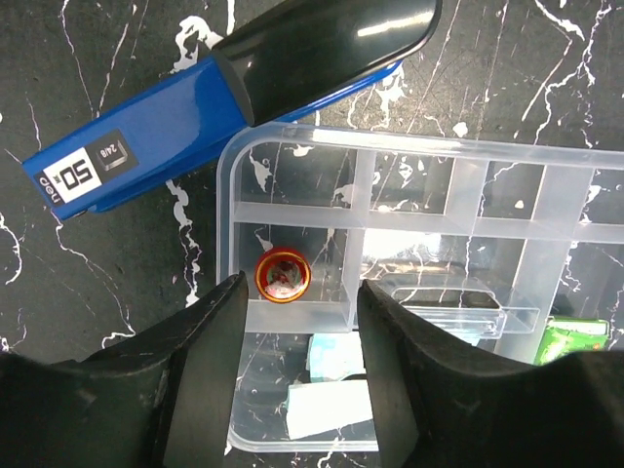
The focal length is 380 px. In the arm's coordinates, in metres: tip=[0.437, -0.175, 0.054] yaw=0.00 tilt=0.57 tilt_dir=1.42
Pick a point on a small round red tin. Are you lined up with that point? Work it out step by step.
Small round red tin: at (282, 274)
Going straight down, the gripper lands at: (296, 264)
Offset right in the image ≈ -0.006 m
Offset up in the image ≈ -0.005 m
Image right, in the arm's axes = (cos(yaw), sin(yaw)) = (cos(0.00), sin(0.00)) = (1.000, 0.000)
Image up, in the arm's axes = (-sin(yaw), cos(yaw)) = (0.000, 1.000)
Move = offset right × image right + offset up × image up = -0.006 × (1.000, 0.000) + (-0.005) × (0.000, 1.000) = (-0.006, -0.005) m
Target = tip + move = (0.437, -0.175) + (-0.006, -0.005) = (0.431, -0.180) m
Length of the move = √((-0.006)² + (-0.005)²) = 0.008 m
Lined up (within 0.02 m)? 0.008 < 0.02, so yes
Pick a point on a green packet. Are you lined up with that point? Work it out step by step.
Green packet: at (575, 342)
Going straight down, the gripper lands at: (296, 264)
Offset right in the image ≈ 0.137 m
Offset up in the image ≈ -0.044 m
Image right, in the arm's axes = (cos(yaw), sin(yaw)) = (cos(0.00), sin(0.00)) = (1.000, 0.000)
Image up, in the arm's axes = (-sin(yaw), cos(yaw)) = (0.000, 1.000)
Move = offset right × image right + offset up × image up = 0.137 × (1.000, 0.000) + (-0.044) × (0.000, 1.000) = (0.137, -0.044) m
Target = tip + move = (0.437, -0.175) + (0.137, -0.044) = (0.574, -0.219) m
Length of the move = √(0.137² + (-0.044)²) = 0.144 m
Lined up (within 0.02 m)? 0.144 ≥ 0.02, so no
